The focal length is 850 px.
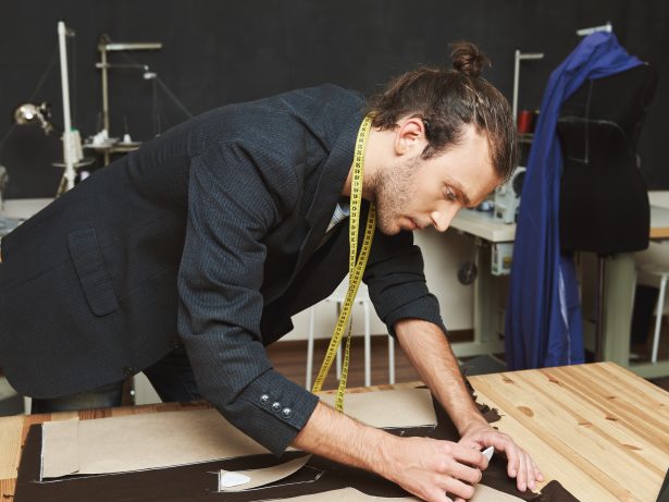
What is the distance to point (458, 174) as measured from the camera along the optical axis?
4.39 ft

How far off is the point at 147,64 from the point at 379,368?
186 centimetres

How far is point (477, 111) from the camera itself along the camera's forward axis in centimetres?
133

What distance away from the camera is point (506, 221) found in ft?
12.2

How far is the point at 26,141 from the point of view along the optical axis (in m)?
4.13

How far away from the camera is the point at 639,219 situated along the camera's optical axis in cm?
333

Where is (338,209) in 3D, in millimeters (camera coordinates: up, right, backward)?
(73, 9, -1508)

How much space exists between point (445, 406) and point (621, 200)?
6.83 feet

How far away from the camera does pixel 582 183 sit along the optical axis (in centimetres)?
332

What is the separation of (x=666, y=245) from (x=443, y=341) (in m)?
3.84

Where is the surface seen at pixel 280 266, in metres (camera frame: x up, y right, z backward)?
(-0.03, -0.10, -1.52)

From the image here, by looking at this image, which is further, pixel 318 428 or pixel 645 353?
pixel 645 353

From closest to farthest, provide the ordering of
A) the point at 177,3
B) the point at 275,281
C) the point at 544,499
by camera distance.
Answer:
1. the point at 544,499
2. the point at 275,281
3. the point at 177,3

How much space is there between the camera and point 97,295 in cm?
159

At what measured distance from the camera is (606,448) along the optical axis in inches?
55.3

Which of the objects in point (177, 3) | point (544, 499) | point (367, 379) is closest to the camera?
point (544, 499)

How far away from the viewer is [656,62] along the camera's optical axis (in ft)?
15.8

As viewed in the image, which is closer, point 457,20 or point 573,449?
point 573,449

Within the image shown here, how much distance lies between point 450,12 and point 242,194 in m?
3.51

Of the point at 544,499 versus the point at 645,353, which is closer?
the point at 544,499

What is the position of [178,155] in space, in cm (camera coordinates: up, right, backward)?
(16, -26, -146)

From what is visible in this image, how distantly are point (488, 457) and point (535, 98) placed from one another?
12.1ft

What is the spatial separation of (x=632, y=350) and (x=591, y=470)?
11.4 feet
